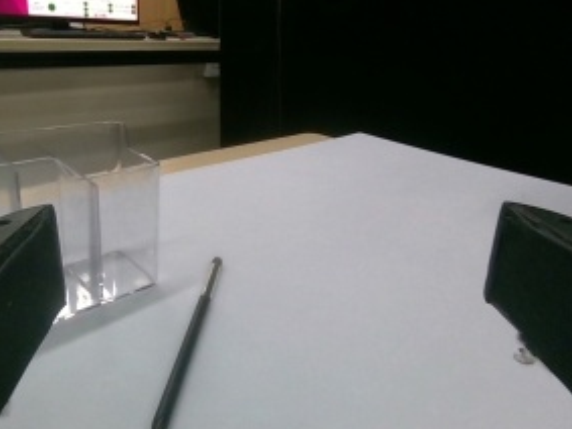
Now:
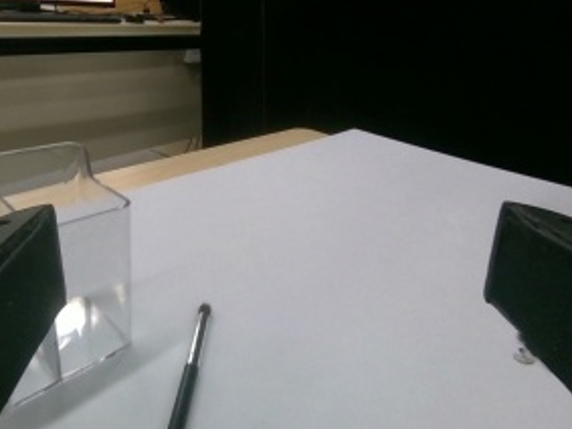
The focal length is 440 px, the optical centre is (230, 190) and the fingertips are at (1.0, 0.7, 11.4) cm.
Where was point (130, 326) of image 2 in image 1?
[156, 272]
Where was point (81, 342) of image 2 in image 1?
[116, 280]
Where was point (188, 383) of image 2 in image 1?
[202, 308]
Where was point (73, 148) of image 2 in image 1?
[113, 126]
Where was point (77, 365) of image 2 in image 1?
[113, 295]
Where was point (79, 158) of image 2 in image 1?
[118, 134]
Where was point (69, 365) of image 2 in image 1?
[107, 294]
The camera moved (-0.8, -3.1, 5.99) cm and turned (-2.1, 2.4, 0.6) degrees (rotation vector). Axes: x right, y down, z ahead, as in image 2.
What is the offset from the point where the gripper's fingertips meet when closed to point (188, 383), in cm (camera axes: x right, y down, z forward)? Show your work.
Match in image 1: (202, 308)
Lens distortion: small
With the camera's turn undone = (202, 308) rotated by (2.1, -2.4, -0.6) degrees = (185, 292)
Shift in y = 292 - 383 = -91 px
Pixels from centre = 292 - 190 = 102 px
Depth = (focal length * move down - pixels from centre * move ahead) / shift = (440 * (-3.1) - 102 * 5.99) / (-91) = (-1364 - 610.98) / (-91) = -1974.98 / (-91) = 21.7 cm
Right of the camera = (x - centre x) * depth / focal length = (188 - 230) * 21.7 / 440 = -2.1 cm
Down from the camera = (y - centre y) * depth / focal length = (383 - 190) * 21.7 / 440 = 9.5 cm
Offset = (right, down, depth) - fingertips = (-2.1, 9.5, 21.7) - (1.0, 0.7, 11.4) = (-3.1, 8.8, 10.3) cm
Between the fingers? no
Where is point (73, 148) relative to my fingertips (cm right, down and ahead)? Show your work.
Match in image 1: (113, 126)
Lens distortion: small
With the camera's turn undone = (113, 126) rotated by (2.1, -2.4, -0.6) degrees = (91, 110)
Shift in y = 110 - 148 = -38 px
Pixels from centre = 110 - 190 = -80 px
Depth = (focal length * move down - pixels from centre * move ahead) / shift = (440 * (-3.1) - (-80) * 5.99) / (-38) = (-1364 - (-479.2)) / (-38) = -884.8 / (-38) = 23.3 cm
Right of the camera = (x - centre x) * depth / focal length = (73 - 230) * 23.3 / 440 = -8.3 cm
Down from the camera = (y - centre y) * depth / focal length = (148 - 190) * 23.3 / 440 = -2.2 cm
Offset = (right, down, depth) - fingertips = (-8.3, -2.2, 23.3) - (1.0, 0.7, 11.4) = (-9.3, -2.9, 11.9) cm
Between the fingers? no
